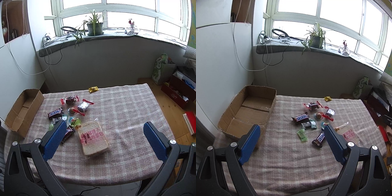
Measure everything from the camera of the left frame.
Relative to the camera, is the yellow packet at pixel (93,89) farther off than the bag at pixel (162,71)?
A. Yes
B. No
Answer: B. No
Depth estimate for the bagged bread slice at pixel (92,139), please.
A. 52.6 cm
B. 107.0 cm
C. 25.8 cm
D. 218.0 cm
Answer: C. 25.8 cm
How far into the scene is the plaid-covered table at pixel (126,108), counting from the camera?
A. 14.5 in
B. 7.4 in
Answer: A. 14.5 in
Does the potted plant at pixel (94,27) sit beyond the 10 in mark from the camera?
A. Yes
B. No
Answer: A. Yes
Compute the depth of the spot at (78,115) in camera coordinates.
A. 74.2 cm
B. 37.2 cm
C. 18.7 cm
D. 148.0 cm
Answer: B. 37.2 cm
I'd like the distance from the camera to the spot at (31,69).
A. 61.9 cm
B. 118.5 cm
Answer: A. 61.9 cm
